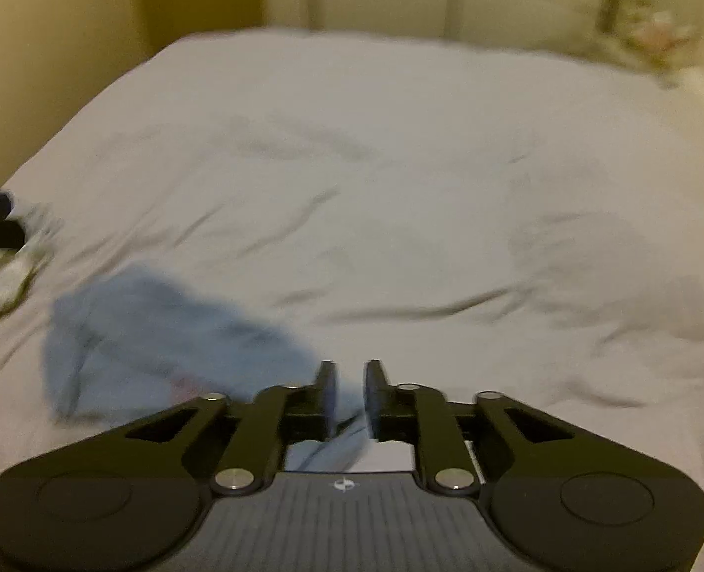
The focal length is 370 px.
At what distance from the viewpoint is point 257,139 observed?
0.532m

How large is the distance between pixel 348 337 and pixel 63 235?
0.461m

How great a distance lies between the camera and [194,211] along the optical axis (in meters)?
0.442

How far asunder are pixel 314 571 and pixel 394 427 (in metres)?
0.054

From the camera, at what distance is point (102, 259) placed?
0.391 meters

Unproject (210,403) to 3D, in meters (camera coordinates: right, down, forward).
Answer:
(-0.035, 0.029, 0.083)

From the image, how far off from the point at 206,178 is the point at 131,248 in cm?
15.1

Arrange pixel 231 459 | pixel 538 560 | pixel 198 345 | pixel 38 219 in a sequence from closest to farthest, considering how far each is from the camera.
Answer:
pixel 538 560 → pixel 231 459 → pixel 198 345 → pixel 38 219

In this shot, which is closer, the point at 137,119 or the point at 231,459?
the point at 231,459

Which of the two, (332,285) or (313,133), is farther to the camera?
(313,133)

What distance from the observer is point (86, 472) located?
0.150 ft

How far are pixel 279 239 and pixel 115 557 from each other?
0.399 meters

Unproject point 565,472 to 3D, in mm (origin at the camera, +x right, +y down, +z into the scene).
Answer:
(39, 33, 51)

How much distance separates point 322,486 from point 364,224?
391 mm

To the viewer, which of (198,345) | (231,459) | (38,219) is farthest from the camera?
(38,219)

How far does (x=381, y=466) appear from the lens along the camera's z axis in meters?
0.246

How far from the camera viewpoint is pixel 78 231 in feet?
1.409

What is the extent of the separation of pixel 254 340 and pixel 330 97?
0.472 m

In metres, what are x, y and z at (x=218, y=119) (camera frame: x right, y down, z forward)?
(-0.232, -0.291, 0.560)

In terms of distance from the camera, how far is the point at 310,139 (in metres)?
0.530

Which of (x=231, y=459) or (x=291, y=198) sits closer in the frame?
(x=231, y=459)

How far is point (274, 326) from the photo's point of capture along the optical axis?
34.0cm

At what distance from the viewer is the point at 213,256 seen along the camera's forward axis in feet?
1.292
